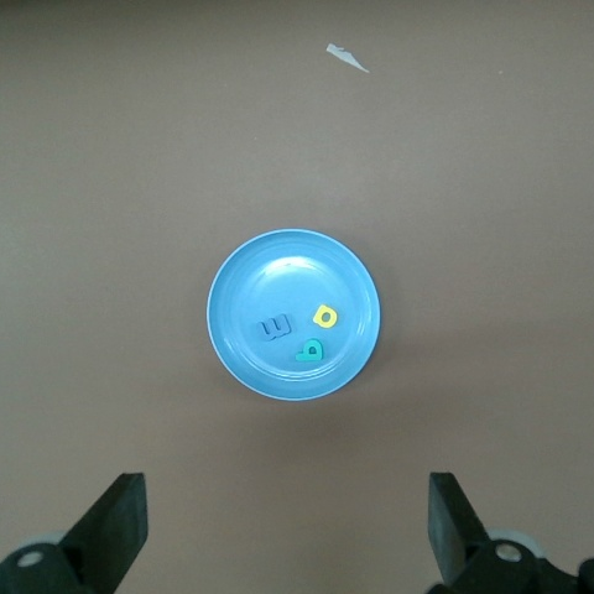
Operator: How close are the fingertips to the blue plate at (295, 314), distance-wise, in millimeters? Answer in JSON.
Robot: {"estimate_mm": 404}
